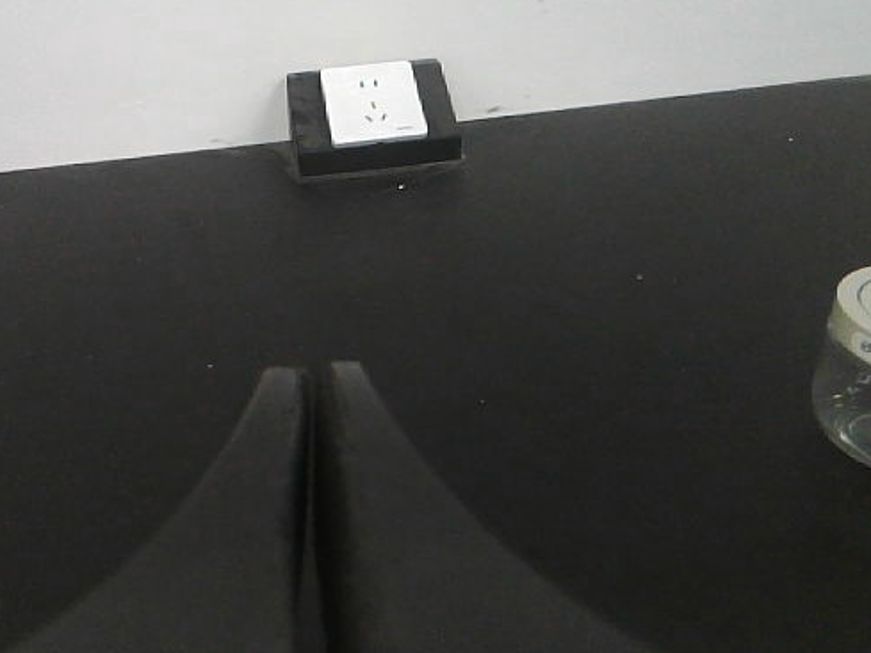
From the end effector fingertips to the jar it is 382 millimeters.
